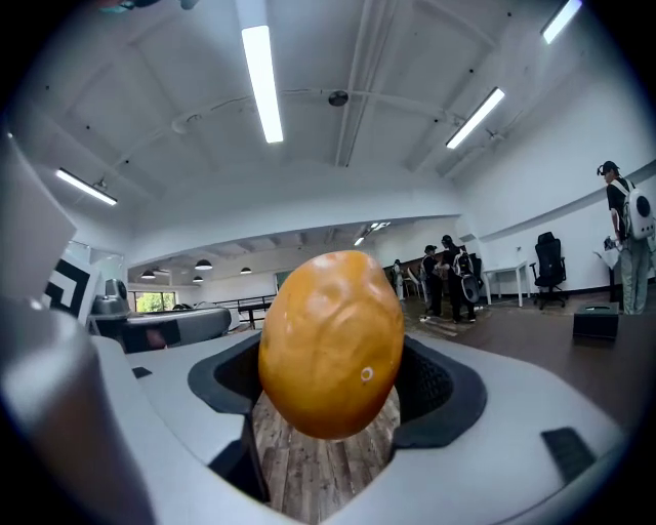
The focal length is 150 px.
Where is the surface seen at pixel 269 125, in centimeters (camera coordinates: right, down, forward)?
(-67.9, -153.7, 141.1)

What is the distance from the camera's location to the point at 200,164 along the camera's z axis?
7.949 feet

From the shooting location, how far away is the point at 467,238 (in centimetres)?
351.4

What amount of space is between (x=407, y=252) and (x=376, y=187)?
13.602 ft

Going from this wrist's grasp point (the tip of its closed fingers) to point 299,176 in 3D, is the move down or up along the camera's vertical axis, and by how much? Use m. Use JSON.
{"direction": "up", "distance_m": 1.791}

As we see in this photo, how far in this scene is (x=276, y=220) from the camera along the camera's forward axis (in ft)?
9.581

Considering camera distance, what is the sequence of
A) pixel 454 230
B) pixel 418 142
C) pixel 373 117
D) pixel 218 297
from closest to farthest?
pixel 373 117 < pixel 418 142 < pixel 454 230 < pixel 218 297

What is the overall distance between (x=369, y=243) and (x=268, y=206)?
15.590ft

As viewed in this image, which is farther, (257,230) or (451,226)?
(451,226)

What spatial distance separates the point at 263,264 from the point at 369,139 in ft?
17.814

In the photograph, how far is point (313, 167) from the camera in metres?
3.106

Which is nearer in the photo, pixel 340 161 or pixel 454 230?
pixel 340 161

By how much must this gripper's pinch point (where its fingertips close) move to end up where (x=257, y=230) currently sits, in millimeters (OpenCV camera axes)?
(-1359, -617, 2755)

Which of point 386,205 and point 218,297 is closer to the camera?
point 386,205

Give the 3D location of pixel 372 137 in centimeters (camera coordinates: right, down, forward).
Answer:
(89.7, -245.2, 263.5)

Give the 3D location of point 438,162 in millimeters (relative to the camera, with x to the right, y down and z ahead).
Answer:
(2883, -2537, 3216)

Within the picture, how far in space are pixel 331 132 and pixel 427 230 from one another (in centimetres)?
468.9

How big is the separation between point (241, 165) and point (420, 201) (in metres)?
4.258

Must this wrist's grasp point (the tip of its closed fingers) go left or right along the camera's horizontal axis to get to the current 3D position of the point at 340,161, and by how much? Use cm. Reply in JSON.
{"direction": "right", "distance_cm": 28.4}

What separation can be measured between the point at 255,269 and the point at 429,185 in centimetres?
654.2

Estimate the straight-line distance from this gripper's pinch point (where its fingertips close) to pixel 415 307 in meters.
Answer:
5.573

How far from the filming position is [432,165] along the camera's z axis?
3360 mm

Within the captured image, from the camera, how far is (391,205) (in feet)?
10.682

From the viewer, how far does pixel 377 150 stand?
9.816 feet

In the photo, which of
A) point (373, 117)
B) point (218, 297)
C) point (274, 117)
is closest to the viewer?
point (274, 117)

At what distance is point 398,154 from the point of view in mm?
3115

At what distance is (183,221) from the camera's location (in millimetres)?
2676
